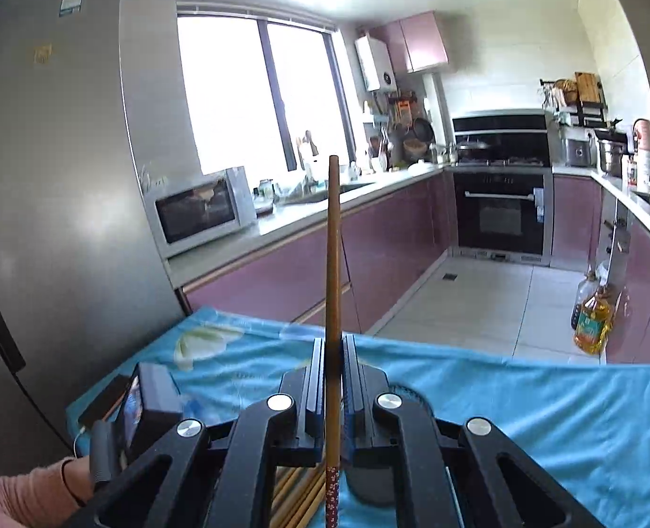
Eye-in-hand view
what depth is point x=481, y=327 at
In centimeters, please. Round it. Roughly 147 cm
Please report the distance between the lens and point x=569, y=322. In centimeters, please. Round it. Roughly 123 cm
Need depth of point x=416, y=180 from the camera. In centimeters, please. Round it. Roughly 179 cm
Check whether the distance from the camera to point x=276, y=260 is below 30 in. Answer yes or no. No
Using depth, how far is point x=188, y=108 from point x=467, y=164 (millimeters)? Roughly 2064 mm
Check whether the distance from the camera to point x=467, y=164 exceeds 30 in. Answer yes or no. Yes
